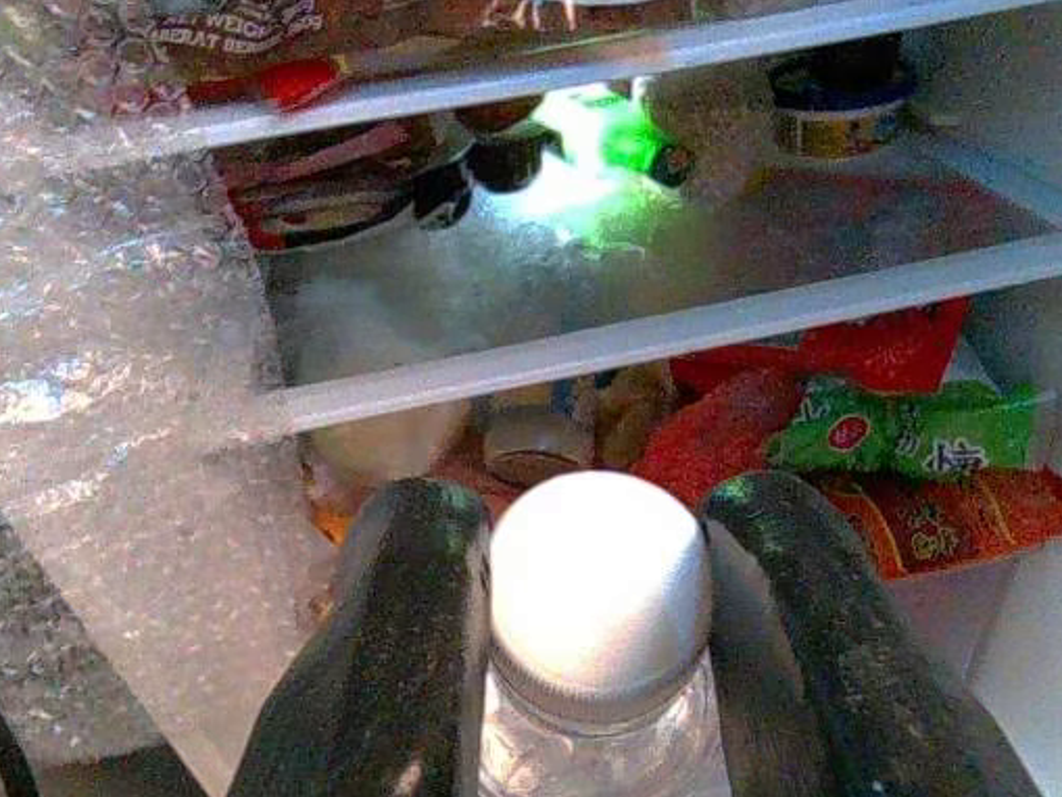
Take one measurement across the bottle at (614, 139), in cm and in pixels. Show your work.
Real size: about 5.6 cm
Edges: (600, 167), (634, 103)
Size in the image = sqrt((634 - 600)^2 + (167 - 103)^2) = 72 px
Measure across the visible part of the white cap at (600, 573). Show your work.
Real size: about 2.8 cm
Edges: (600, 472), (600, 722)
Size in the image = 722 - 472 = 250 px
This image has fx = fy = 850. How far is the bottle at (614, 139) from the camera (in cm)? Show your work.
Distance from the camera = focal length * real size / size in the image = 850 * 5.6 / 72 = 66.1 cm
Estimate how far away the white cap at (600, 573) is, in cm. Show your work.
Distance from the camera = focal length * real size / size in the image = 850 * 2.8 / 250 = 9.5 cm
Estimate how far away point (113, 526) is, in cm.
31.3
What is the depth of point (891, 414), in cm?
53.8
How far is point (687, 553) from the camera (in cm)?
9.3
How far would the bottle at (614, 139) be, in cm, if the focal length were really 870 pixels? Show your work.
Distance from the camera = focal length * real size / size in the image = 870 * 5.6 / 72 = 67.7 cm
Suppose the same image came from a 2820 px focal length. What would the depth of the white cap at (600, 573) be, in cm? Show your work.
Distance from the camera = focal length * real size / size in the image = 2820 * 2.8 / 250 = 31.6 cm
